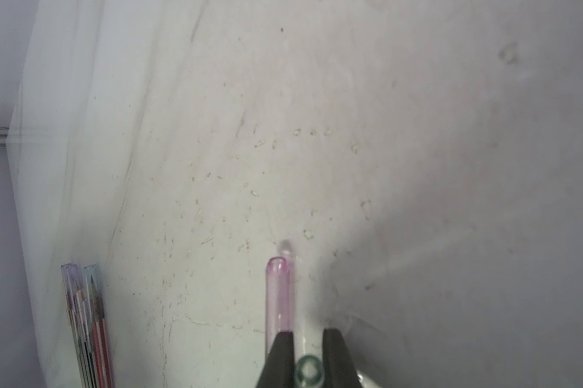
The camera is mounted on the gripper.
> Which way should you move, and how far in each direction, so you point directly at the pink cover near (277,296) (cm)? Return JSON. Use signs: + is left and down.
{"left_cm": 1.1, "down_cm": -0.6}
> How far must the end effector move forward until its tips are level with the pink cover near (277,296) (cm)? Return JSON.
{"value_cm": 1.4}
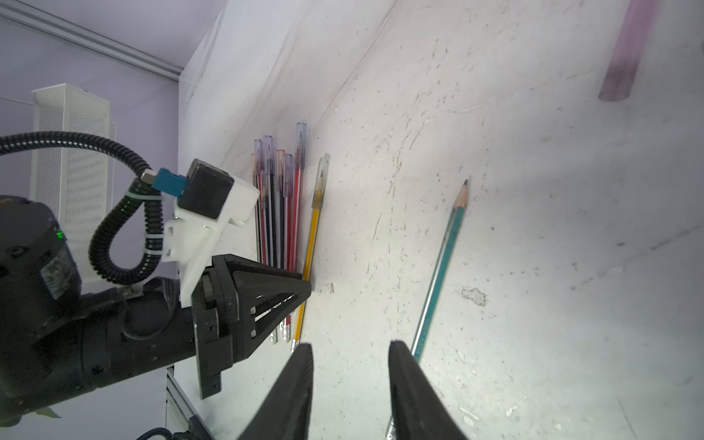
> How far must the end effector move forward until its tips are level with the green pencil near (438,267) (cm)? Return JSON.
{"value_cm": 7.1}
